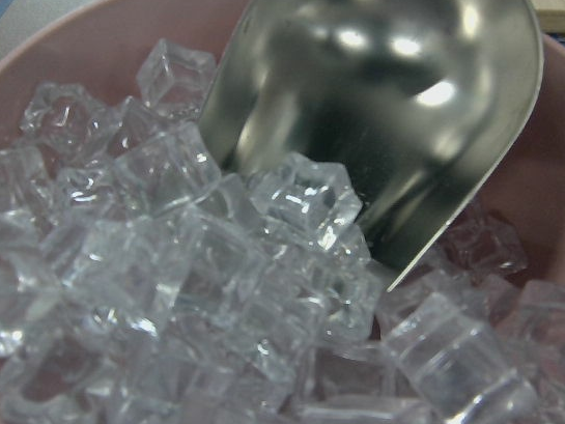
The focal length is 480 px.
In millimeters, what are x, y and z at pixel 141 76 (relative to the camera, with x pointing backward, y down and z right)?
(-195, -55, -57)

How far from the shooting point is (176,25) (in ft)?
0.652

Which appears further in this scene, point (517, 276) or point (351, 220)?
point (517, 276)

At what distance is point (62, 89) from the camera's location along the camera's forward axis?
0.171 meters

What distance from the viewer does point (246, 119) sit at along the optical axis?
172mm

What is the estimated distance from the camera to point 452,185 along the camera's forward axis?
15.6cm

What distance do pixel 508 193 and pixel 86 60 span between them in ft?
0.577

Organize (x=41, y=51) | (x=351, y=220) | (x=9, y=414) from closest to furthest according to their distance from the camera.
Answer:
1. (x=9, y=414)
2. (x=351, y=220)
3. (x=41, y=51)

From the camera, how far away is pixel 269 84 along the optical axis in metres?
0.167

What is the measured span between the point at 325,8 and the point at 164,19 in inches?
2.76

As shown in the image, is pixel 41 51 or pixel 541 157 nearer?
pixel 41 51

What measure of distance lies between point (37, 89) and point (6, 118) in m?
0.019

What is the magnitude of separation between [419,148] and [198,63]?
96mm

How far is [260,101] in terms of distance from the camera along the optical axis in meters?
0.169

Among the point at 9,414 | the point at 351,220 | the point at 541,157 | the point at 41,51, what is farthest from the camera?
the point at 541,157

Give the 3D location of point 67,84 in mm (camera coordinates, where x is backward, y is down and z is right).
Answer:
(-175, -47, -78)

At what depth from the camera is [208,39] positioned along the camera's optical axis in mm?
208

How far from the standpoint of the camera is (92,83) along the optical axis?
185 millimetres

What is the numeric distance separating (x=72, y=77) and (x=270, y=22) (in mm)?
77

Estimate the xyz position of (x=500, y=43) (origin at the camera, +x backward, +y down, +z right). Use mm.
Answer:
(-160, -56, 72)

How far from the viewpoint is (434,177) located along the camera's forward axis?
0.159m

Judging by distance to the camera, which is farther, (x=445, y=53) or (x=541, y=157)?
(x=541, y=157)

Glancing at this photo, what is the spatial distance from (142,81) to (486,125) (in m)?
0.131
